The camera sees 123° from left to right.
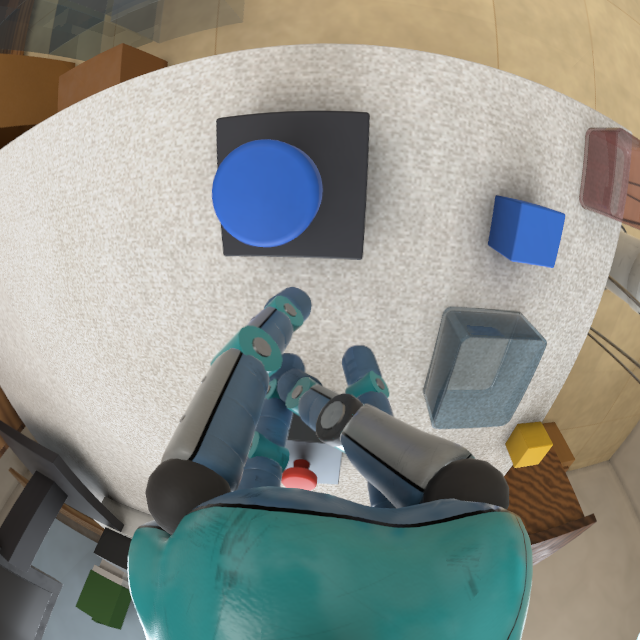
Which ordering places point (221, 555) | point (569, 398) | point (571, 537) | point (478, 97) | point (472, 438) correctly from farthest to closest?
point (569, 398), point (571, 537), point (472, 438), point (478, 97), point (221, 555)

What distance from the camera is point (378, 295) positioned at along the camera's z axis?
0.29 m

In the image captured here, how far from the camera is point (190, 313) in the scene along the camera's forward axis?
31.5 centimetres

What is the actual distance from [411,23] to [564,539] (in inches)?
64.83

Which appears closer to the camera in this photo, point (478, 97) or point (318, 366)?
point (478, 97)

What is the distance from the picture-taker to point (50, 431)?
547mm

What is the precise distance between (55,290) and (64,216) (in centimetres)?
12.3

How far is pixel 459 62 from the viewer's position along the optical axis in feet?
0.56

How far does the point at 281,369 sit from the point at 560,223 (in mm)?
246

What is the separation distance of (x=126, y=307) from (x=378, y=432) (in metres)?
0.36

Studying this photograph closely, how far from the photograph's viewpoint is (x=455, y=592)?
0.02m

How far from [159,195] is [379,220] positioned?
0.22 meters

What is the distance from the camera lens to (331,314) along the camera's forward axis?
0.986 ft

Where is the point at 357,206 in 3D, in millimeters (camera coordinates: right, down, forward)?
(24, -73, 182)

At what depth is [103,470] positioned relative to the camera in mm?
585

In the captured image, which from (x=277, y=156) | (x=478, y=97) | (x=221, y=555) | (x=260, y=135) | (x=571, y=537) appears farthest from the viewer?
(x=571, y=537)

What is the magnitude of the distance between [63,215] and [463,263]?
46.8cm

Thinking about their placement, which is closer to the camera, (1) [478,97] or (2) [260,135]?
(2) [260,135]

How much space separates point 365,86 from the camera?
194 mm

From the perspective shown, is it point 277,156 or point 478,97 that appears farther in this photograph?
point 478,97

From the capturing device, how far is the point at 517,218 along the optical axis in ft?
0.63

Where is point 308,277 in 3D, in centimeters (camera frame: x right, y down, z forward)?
(-1.1, -4.1, 28.3)

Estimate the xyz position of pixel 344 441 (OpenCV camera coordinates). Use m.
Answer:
(0.006, 0.029, 0.068)
